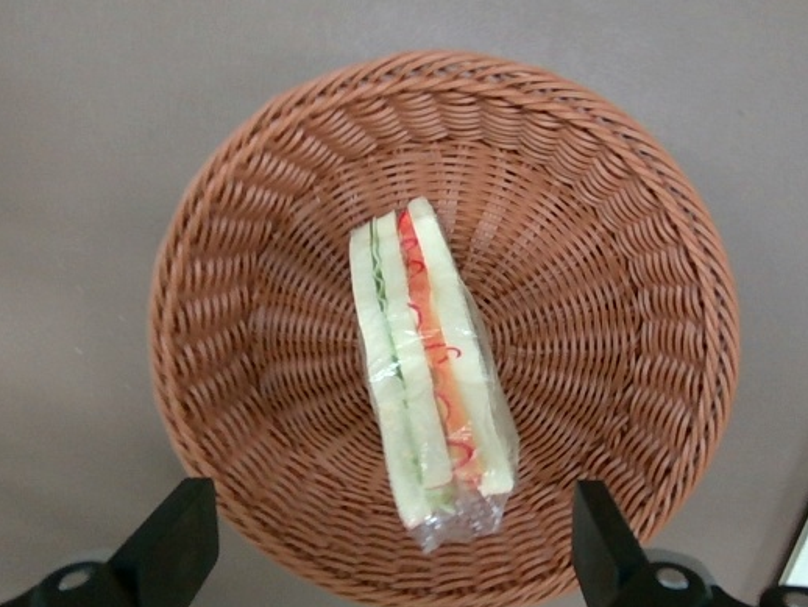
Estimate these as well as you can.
1. Let's figure out how wide the basket at (596,241) is. Use a full sentence.
The true width of the basket at (596,241) is 28.7 cm.
